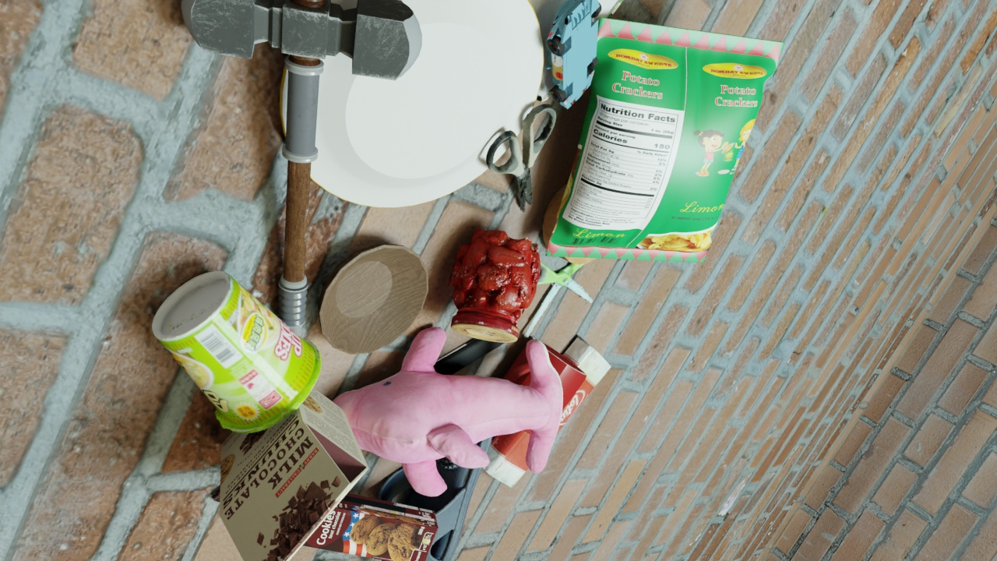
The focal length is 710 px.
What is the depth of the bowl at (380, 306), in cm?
67.9
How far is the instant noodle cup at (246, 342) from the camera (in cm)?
57.7
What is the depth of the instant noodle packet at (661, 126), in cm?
74.3
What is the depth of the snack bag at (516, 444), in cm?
98.1
